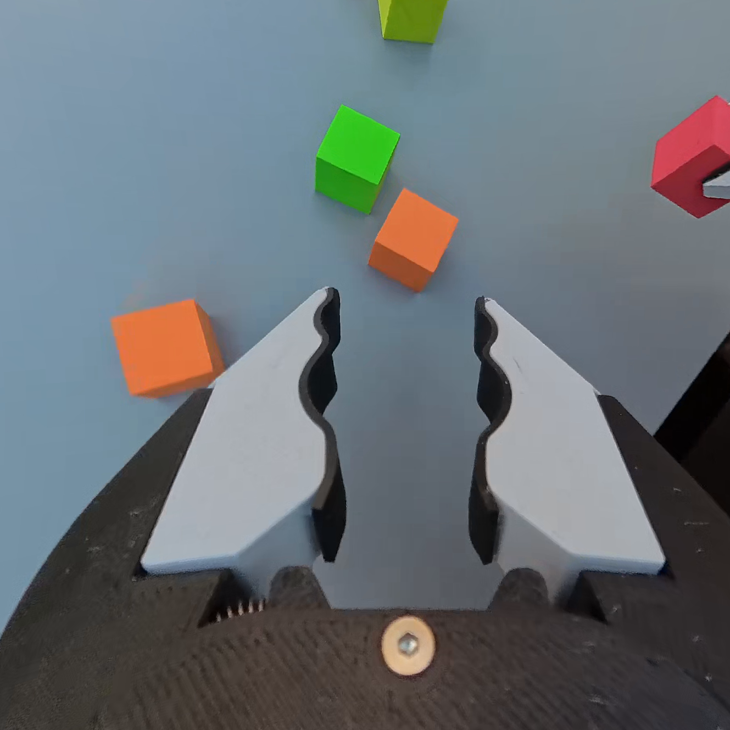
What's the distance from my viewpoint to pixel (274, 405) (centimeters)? 9cm
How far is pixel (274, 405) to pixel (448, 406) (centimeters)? 11cm
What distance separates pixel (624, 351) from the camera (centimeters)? 20cm
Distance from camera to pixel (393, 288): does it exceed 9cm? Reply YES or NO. YES
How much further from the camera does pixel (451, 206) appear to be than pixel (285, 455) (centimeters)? 12cm
